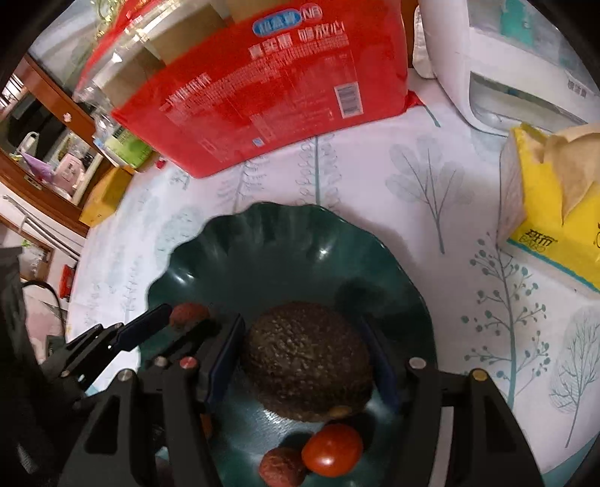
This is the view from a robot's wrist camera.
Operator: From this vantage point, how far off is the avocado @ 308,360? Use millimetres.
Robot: Approx. 83 millimetres.
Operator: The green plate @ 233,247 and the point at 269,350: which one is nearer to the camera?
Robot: The point at 269,350.
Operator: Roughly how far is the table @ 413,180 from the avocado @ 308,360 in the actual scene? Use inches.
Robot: Approx. 6.2 inches.
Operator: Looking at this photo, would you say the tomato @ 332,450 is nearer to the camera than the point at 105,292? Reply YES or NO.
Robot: YES.
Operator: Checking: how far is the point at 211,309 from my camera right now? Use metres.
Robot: Approx. 0.173 metres.
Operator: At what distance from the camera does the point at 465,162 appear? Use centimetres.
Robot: Approx. 15.0 centimetres.
